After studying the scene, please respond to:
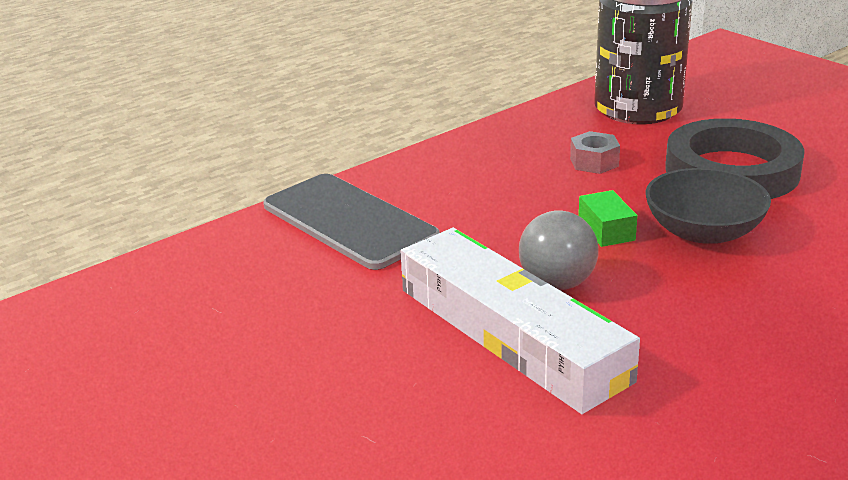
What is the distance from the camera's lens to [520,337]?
68.2cm

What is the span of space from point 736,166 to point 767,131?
0.254ft

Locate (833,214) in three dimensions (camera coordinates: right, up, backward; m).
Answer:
(0.325, 0.020, -0.857)

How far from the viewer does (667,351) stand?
0.710 meters

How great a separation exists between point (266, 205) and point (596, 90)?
34.6cm

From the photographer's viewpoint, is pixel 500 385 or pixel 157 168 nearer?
pixel 500 385

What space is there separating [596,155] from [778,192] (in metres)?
0.152

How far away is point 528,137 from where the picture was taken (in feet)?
3.282

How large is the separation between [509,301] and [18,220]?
6.118 feet

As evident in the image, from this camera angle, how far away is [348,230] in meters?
0.847

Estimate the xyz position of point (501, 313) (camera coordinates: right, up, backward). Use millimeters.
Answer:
(50, -47, -691)

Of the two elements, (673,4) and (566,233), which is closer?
(566,233)

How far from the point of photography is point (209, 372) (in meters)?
0.709

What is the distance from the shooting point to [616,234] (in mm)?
825

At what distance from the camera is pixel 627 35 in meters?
0.971

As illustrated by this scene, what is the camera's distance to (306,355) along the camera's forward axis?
721mm

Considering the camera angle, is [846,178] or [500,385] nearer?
[500,385]
